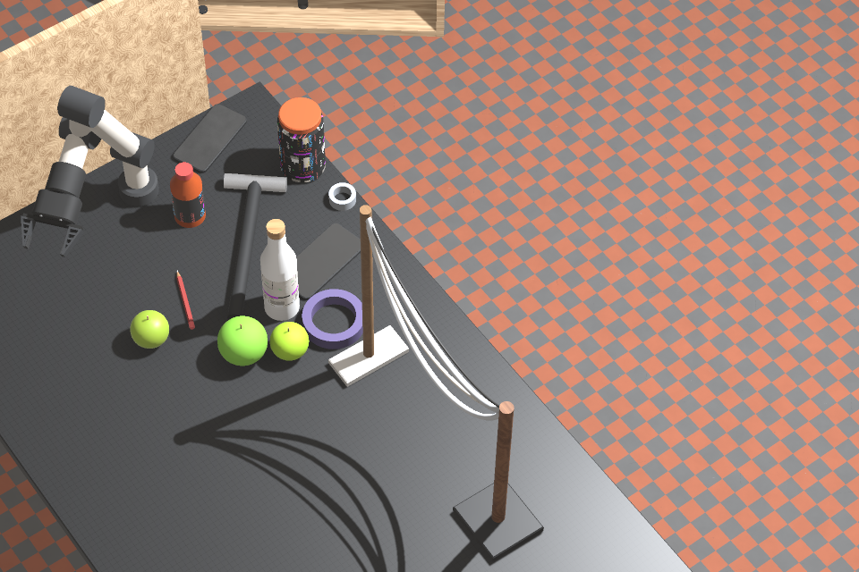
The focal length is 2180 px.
Let me know whether the jar exceeds 14 centimetres in width.
no
How far would I have to move to get from the hammer at pixel [248, 230] to the jar at pixel [301, 139] in a straight line?
18 centimetres
What's the 3D distance the bottle at pixel [187, 197] to the phone at pixel [325, 258]?
26 centimetres
